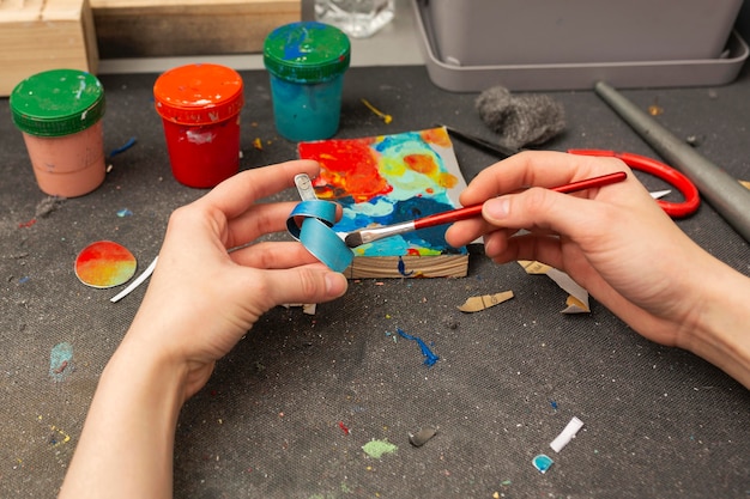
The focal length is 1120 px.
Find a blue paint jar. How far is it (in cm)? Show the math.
Position in the image: (307, 78)
Opposite edges: (307, 22), (307, 139)
Span in pixels = 139 - 22 = 117 px
Physical span ~ 7.9 cm
Distance = focal length * physical span / span in pixels = 1120 * 7.9 / 117 = 75.6 cm
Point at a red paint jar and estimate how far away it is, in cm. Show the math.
Position in the image: (200, 121)
Opposite edges: (195, 64), (206, 187)
Span in pixels = sqrt((206 - 195)**2 + (187 - 64)**2) = 123 px
Physical span ~ 7.9 cm
Distance = focal length * physical span / span in pixels = 1120 * 7.9 / 123 = 71.9 cm
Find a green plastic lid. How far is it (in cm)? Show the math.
Position in the image: (58, 103)
Opposite edges: (11, 109), (103, 96)
Span in pixels = sqrt((103 - 11)**2 + (109 - 96)**2) = 93 px
Physical span ~ 5.8 cm
Distance = focal length * physical span / span in pixels = 1120 * 5.8 / 93 = 69.8 cm
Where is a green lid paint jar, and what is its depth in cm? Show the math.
Position in the image: (62, 129)
Opposite edges: (50, 71), (76, 195)
Span in pixels = sqrt((76 - 50)**2 + (195 - 71)**2) = 127 px
Physical span ~ 8.0 cm
Distance = focal length * physical span / span in pixels = 1120 * 8.0 / 127 = 70.6 cm
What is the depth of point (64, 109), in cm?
69.1
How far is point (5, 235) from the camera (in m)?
0.700
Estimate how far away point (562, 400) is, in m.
0.626
